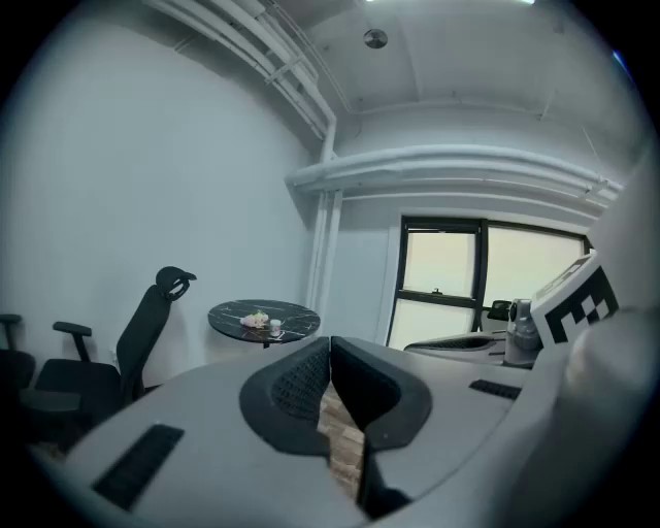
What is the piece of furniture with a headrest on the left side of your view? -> It is a black office chair with armrests.
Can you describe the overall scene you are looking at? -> You are in a pale-walled room with white pipes running along the walls and ceiling, seen through a wide fisheye lens. There is furniture on the left and a dark-framed window on the right. Your dark gripper jaws show at the bottom centre, with a wooden-looking floor visible between them.
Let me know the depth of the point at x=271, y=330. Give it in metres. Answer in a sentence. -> That's 0.81 meters.
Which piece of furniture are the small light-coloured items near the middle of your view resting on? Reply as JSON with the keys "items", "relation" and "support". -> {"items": "small light-coloured items", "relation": "on", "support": "round dark marbled table"}
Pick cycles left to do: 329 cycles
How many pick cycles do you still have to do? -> I still have 329 pick cycles left to do.
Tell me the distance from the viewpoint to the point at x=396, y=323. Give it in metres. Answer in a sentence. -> I'd say 1.76 meters.
